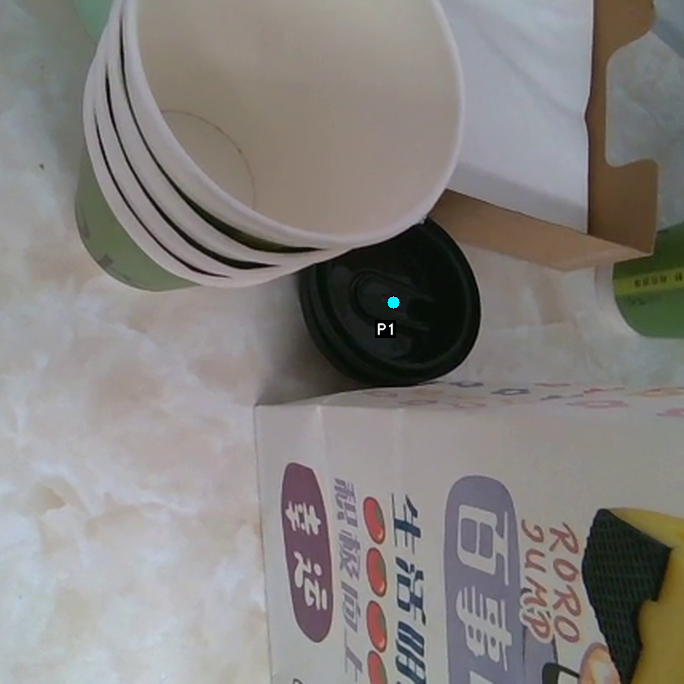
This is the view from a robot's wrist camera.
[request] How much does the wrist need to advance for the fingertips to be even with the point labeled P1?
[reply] ~209 mm.
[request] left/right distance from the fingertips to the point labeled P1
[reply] 56 mm right.
